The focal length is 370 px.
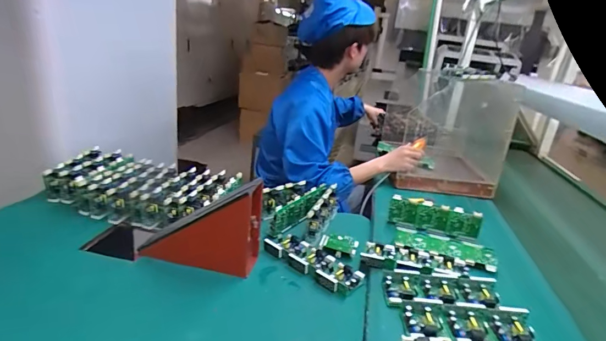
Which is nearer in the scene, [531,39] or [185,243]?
[185,243]

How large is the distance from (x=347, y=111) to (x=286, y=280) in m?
0.96

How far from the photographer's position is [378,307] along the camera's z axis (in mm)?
614

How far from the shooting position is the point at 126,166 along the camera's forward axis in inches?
36.20

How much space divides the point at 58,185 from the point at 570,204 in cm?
135.8

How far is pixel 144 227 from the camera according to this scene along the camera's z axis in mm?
822

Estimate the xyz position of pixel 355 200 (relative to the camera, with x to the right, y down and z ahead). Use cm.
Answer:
(20.8, 11.9, 145.3)

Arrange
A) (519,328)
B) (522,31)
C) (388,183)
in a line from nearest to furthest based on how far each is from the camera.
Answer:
1. (519,328)
2. (388,183)
3. (522,31)

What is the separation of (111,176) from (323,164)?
21.93 inches

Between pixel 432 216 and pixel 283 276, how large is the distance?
1.229ft

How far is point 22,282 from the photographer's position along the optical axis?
0.64 meters

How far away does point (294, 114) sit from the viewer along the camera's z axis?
3.615 ft

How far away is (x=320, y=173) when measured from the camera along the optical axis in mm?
1074

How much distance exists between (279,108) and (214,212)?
22.23 inches

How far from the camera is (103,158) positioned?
0.94 metres

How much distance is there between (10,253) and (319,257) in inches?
22.95

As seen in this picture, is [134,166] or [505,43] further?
[505,43]

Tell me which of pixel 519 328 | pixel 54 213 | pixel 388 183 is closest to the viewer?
pixel 519 328

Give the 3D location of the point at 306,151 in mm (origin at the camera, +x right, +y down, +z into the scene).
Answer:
(11, -57, 1108)

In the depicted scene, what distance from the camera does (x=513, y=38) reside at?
56.50 inches

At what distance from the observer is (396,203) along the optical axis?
0.86 m

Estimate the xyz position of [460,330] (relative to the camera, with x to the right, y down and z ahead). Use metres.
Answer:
(0.241, 0.245, 0.560)

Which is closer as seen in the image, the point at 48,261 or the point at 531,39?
the point at 48,261
